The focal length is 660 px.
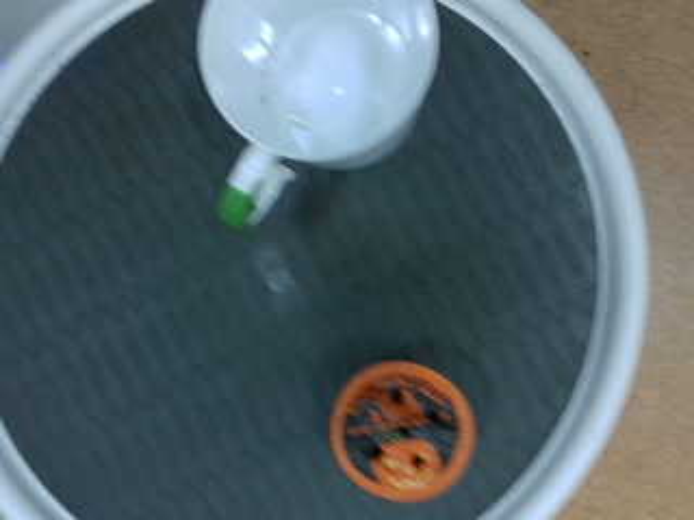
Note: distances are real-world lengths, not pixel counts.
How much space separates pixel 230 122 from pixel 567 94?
142 millimetres

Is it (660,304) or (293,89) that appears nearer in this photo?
(293,89)

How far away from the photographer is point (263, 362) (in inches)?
11.38

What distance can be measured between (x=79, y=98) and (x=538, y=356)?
22.6 centimetres

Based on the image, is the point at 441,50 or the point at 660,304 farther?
the point at 660,304

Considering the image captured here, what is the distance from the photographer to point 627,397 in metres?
0.448

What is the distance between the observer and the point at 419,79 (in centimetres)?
21.0

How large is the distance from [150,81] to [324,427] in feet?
0.550

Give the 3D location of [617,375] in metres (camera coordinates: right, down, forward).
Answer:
(0.103, 0.046, 0.265)

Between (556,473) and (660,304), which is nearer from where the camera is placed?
(556,473)

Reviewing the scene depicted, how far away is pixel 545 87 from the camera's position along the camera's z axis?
27.4 centimetres

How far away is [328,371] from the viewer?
287 mm

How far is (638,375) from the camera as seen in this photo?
0.447m

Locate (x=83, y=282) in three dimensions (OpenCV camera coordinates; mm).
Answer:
(-120, 10, 293)

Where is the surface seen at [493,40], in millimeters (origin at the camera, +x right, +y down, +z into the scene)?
(56, -91, 277)

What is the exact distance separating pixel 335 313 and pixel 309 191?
5.4cm

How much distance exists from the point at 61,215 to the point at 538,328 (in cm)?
21.1

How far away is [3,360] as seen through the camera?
0.296 metres

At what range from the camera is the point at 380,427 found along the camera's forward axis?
24.1 centimetres

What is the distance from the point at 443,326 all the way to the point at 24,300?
0.184 metres

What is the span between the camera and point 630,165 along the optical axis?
265 mm
